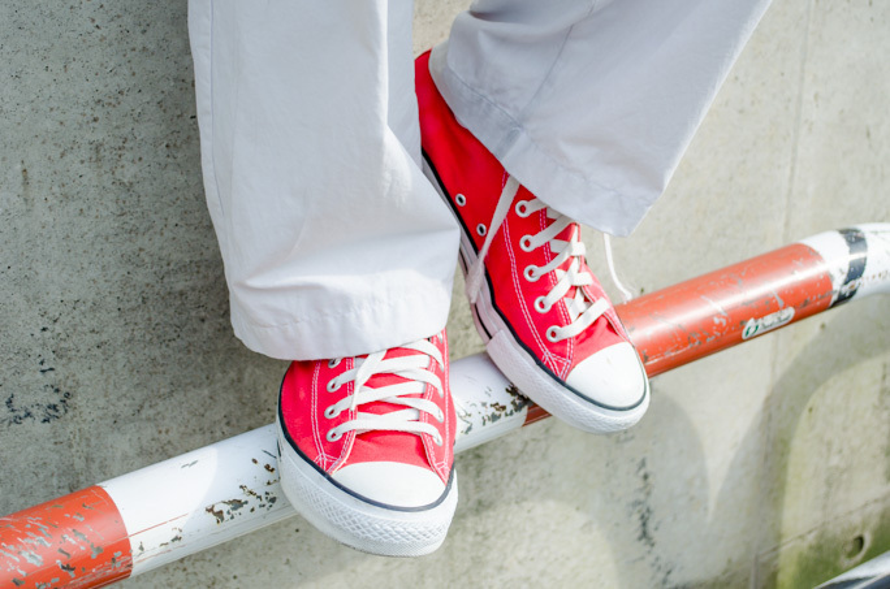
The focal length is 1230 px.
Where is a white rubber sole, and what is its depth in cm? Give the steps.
Position in the image: (530, 366)
Opposite edges: (423, 163), (600, 431)
Size in pixels = √((600 - 423)² + (431 - 163)²) = 321 px
Actual size ≈ 18.1 cm
Distance = focal length × actual size / size in pixels = 1230 × 18.1 / 321 = 69.4 cm
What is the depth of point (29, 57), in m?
0.692
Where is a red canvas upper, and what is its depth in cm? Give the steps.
Position in the image: (506, 251)
Opposite edges: (415, 64), (579, 360)
Size in pixels = √((579 - 415)² + (360 - 64)²) = 338 px
Actual size ≈ 19.3 cm
Distance = focal length × actual size / size in pixels = 1230 × 19.3 / 338 = 70.2 cm
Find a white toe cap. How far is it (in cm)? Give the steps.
Position in the image: (392, 483)
Opposite edges: (332, 475), (444, 490)
Size in pixels = √((444 - 332)² + (490 - 475)²) = 113 px
Actual size ≈ 5.7 cm
Distance = focal length × actual size / size in pixels = 1230 × 5.7 / 113 = 62.0 cm
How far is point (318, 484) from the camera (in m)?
0.615
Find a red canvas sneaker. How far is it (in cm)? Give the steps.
Position in the image: (530, 282)
Opposite edges: (418, 59), (616, 428)
Size in pixels = √((616 - 418)² + (428 - 59)²) = 419 px
Actual size ≈ 23.8 cm
Distance = focal length × actual size / size in pixels = 1230 × 23.8 / 419 = 69.9 cm
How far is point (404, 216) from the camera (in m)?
0.634
